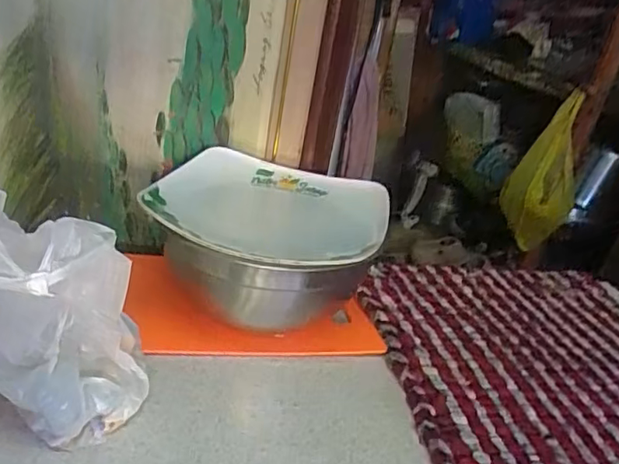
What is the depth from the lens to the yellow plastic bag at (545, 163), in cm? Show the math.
Edges: (585, 94), (501, 211)
True size parallel to the image plane ~ 40.0 cm
Size in pixels = sqrt((585 - 501)**2 + (211 - 94)**2) = 144 px
Focal length ~ 570 px
Depth = focal length * true size / size in pixels = 570 * 40.0 / 144 = 158.3 cm
